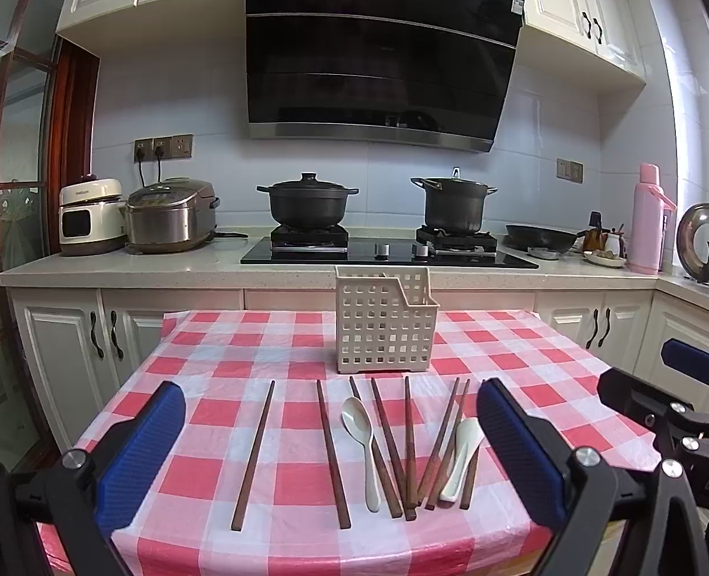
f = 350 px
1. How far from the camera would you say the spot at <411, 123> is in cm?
114.1 cm
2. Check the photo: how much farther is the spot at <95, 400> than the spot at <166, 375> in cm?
32.0 cm
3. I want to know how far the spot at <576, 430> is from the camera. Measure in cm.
35.9 cm
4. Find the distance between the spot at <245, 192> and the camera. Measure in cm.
124.7 cm
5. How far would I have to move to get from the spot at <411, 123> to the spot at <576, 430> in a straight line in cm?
109.1 cm
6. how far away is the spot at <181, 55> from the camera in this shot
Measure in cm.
105.5 cm
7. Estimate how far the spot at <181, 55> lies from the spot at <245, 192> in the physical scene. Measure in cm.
65.6 cm
